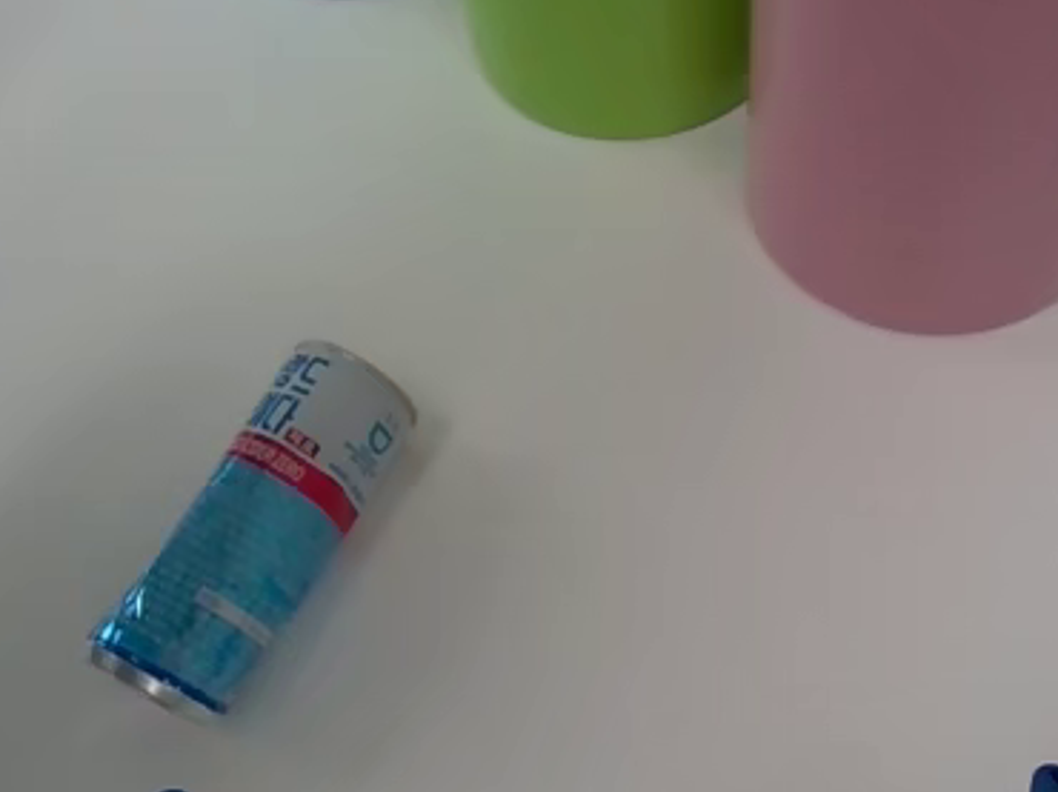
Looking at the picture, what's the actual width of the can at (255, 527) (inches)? 2.0 in
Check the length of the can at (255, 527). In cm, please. 13.1 cm
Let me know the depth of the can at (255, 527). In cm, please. 37.0 cm
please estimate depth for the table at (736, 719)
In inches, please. 14.9 in
